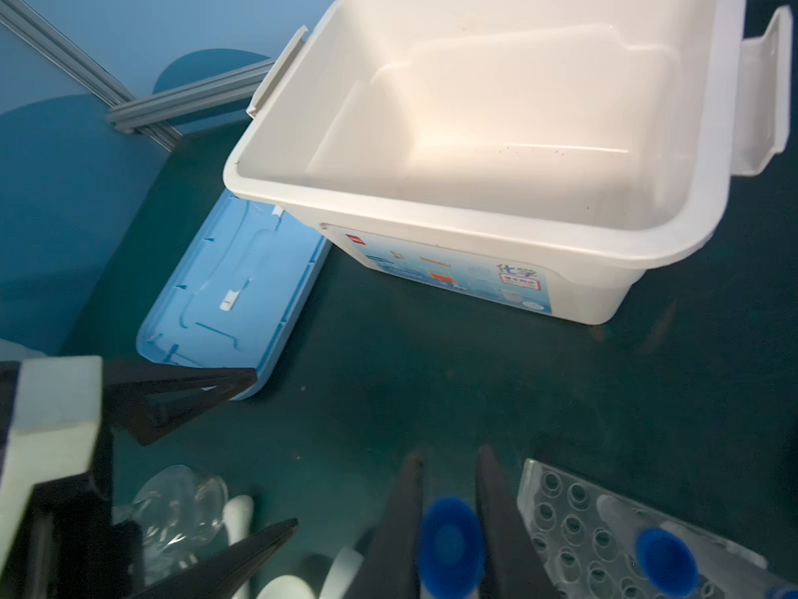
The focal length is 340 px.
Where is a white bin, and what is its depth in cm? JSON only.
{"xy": [510, 148], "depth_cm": 39.8}
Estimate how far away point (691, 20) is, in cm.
23.3
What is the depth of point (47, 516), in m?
0.144
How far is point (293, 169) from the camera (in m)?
0.307
